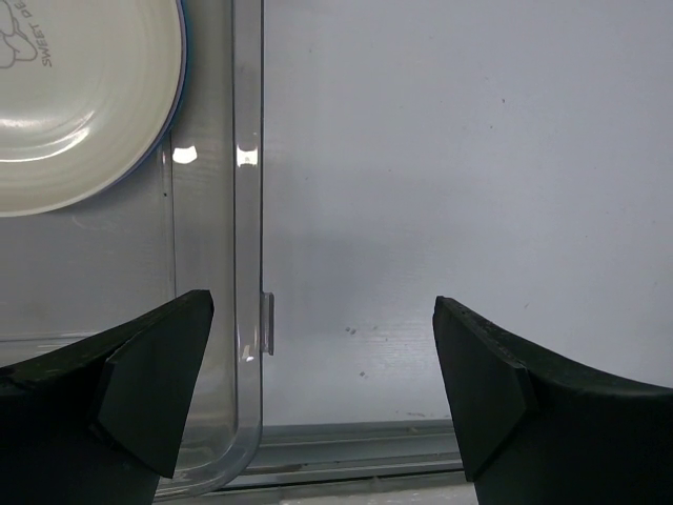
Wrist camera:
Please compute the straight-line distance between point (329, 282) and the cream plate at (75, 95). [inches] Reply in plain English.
Straight line: 8.3 inches.
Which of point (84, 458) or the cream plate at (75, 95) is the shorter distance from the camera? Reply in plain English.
That would be point (84, 458).
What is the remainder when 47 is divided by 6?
Five
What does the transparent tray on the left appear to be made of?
Clear plastic
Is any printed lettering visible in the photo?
Yes, some printed lettering is visible.
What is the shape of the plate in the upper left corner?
The plate appears to be round.
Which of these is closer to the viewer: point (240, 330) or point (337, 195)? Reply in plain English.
Point (240, 330), by the look of it.
